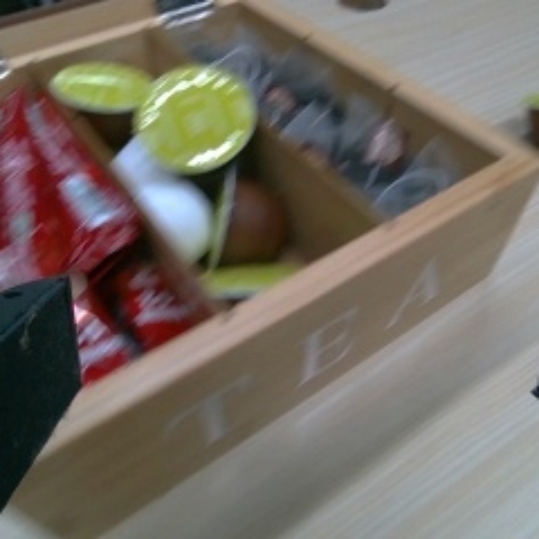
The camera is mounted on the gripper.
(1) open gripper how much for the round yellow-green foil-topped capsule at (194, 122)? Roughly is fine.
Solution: about 2 inches
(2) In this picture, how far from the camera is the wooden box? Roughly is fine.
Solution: about 6 inches
